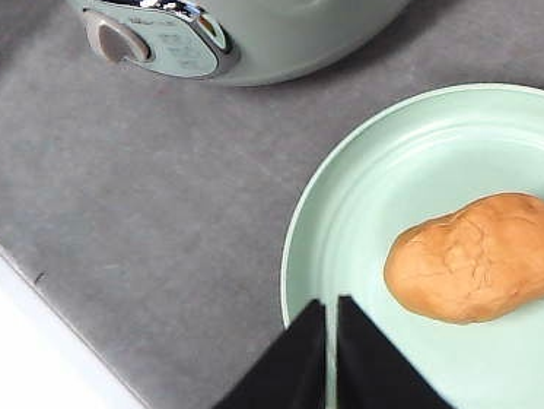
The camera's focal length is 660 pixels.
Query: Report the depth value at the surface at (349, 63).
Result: 0.40 m
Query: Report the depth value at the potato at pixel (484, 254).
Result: 0.29 m
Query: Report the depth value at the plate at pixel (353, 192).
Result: 0.36 m
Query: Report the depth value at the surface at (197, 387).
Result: 0.38 m
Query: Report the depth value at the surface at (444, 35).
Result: 0.39 m
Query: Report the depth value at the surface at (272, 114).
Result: 0.41 m
